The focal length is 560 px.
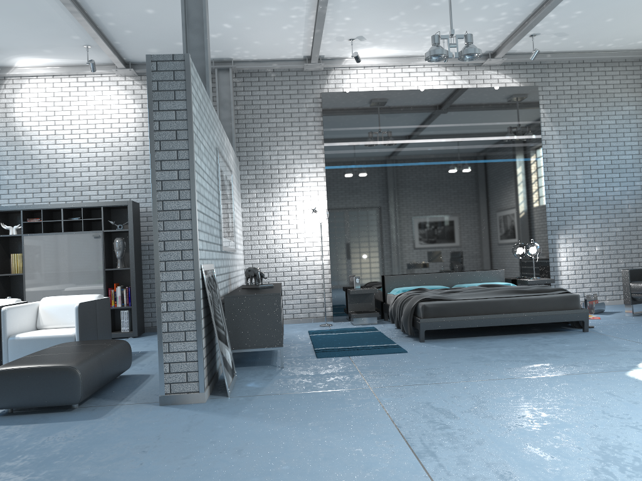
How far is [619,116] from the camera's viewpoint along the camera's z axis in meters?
8.92

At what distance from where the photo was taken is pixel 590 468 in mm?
2425

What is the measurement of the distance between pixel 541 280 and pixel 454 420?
545cm

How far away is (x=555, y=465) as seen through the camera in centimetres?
249

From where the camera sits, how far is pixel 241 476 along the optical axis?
2.53 m

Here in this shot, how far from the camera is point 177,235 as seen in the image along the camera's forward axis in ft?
13.0

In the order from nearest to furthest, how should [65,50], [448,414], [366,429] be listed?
[366,429] < [448,414] < [65,50]

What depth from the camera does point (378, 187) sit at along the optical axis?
847cm

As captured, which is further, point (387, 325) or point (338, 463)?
point (387, 325)

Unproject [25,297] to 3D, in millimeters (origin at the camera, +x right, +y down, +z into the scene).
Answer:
(-4065, 789, 7646)

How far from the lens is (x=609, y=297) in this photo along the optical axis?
8800mm

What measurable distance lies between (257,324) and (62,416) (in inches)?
70.3

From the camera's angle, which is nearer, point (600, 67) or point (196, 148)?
point (196, 148)

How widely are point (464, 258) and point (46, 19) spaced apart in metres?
6.49

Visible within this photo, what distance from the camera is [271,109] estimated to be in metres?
8.55

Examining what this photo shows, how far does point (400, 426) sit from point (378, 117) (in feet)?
20.1

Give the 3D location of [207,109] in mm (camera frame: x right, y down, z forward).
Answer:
(-1003, -1152, 4900)

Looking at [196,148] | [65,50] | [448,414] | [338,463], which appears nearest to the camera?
[338,463]

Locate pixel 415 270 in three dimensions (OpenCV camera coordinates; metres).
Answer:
(1.44, 0.46, 8.46)

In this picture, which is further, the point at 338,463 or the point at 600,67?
the point at 600,67

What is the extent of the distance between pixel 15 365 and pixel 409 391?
2.76 m

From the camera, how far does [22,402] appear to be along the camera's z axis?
12.5 ft

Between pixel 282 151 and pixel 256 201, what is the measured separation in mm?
868
